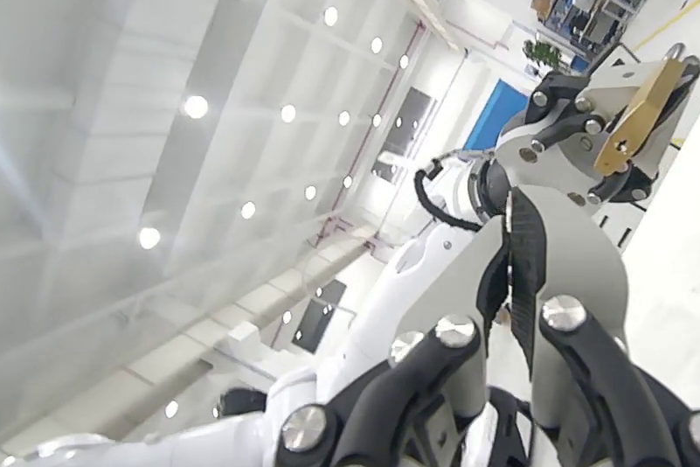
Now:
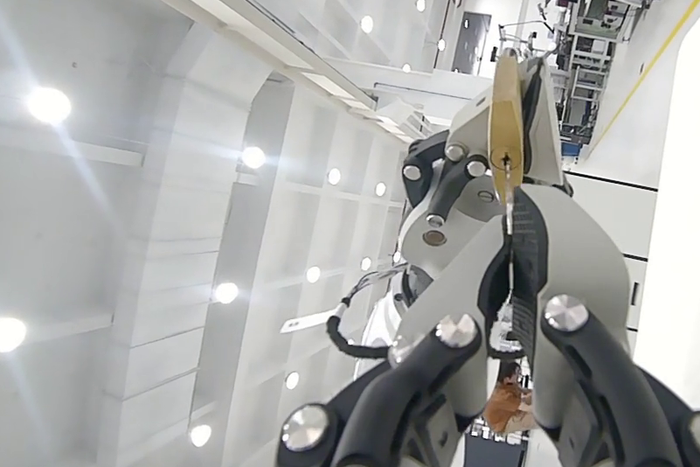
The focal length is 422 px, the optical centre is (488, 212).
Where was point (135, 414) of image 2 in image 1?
[85, 203]
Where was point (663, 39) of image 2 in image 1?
out of view
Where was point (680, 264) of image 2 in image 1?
[679, 220]
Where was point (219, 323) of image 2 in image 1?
[184, 135]
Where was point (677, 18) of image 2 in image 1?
out of view
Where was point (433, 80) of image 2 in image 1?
out of view
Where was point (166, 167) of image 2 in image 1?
out of view
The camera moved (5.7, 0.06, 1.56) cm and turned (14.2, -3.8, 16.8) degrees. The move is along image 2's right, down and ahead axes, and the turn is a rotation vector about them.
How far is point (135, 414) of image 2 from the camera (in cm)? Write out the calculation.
Match in image 1: (85, 203)
Lens distortion: too large to triangulate
Estimated depth ≈ 352.5 cm
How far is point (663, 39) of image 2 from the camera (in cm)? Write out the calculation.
Match in image 1: out of view, so can't triangulate
Estimated depth ≈ 372.6 cm
